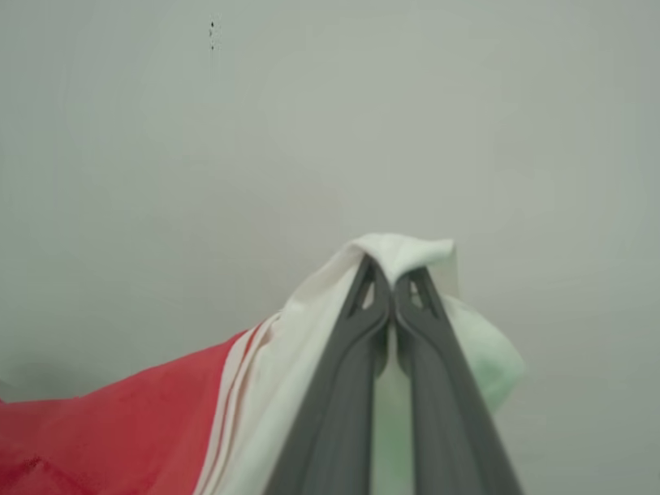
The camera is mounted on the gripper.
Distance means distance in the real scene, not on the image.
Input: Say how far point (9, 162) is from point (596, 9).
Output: 840 mm.
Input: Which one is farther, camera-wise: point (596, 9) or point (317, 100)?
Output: Point (317, 100).
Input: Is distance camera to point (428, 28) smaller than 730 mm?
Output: Yep.
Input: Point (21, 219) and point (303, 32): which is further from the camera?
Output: Point (21, 219).
